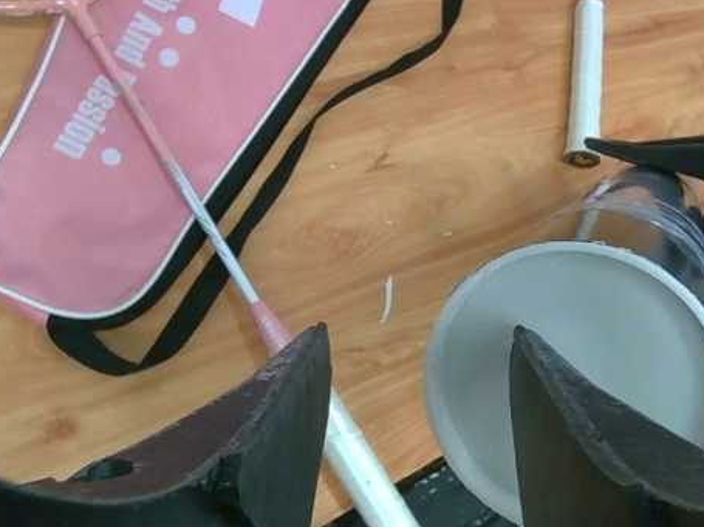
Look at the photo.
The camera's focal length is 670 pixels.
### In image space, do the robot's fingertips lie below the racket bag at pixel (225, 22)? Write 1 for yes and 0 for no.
1

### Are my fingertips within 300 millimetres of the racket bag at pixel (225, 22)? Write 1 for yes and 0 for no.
0

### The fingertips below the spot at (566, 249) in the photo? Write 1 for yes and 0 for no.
1

